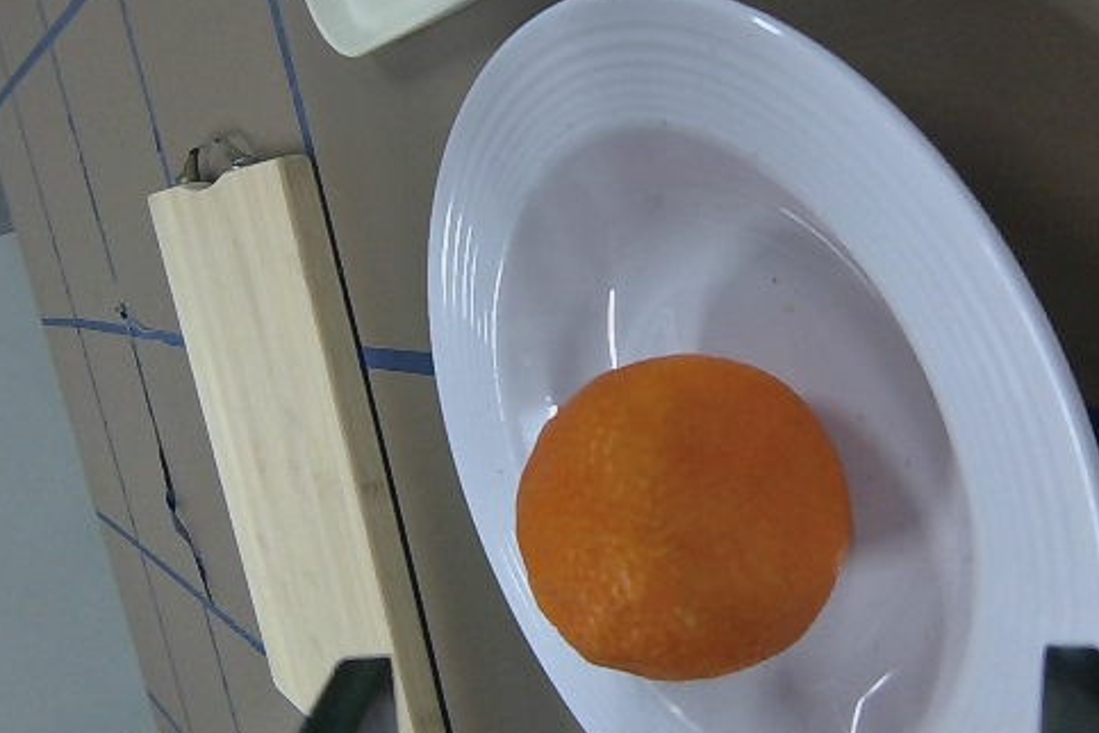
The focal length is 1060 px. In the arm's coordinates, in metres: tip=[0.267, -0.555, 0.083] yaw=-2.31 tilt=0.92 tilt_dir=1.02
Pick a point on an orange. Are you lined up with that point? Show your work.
Orange: pixel (683, 492)
Spot straight below the gripper: (984, 533)
Error right in the image ~ -0.043 m
Error up in the image ~ 0.006 m
Image right, in the arm's axes = (cos(yaw), sin(yaw)) = (cos(-2.31), sin(-2.31)) = (-0.674, -0.739)
Image up, in the arm's axes = (-sin(yaw), cos(yaw)) = (0.739, -0.674)
Move = error right * image right + error up * image up = -0.043 * (-0.674, -0.739) + 0.006 * (0.739, -0.674) = (0.033, 0.028) m
Target = tip + move = (0.267, -0.555) + (0.033, 0.028) = (0.300, -0.527) m
Distance to move = sqrt(0.033**2 + 0.028**2) = 0.043 m
Lined up (within 0.02 m)? 0.043 >= 0.02, so no
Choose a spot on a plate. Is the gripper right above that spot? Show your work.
Plate: pixel (667, 178)
Spot straight below the gripper: (984, 533)
Error right in the image ~ -0.087 m
Error up in the image ~ 0.059 m
Image right, in the arm's axes = (cos(yaw), sin(yaw)) = (cos(-2.31), sin(-2.31)) = (-0.674, -0.739)
Image up, in the arm's axes = (-sin(yaw), cos(yaw)) = (0.739, -0.674)
Move = error right * image right + error up * image up = -0.087 * (-0.674, -0.739) + 0.059 * (0.739, -0.674) = (0.102, 0.025) m
Target = tip + move = (0.267, -0.555) + (0.102, 0.025) = (0.369, -0.530) m
Distance to move = sqrt(0.102**2 + 0.025**2) = 0.105 m
Lined up (within 0.02 m)? 0.105 >= 0.02, so no
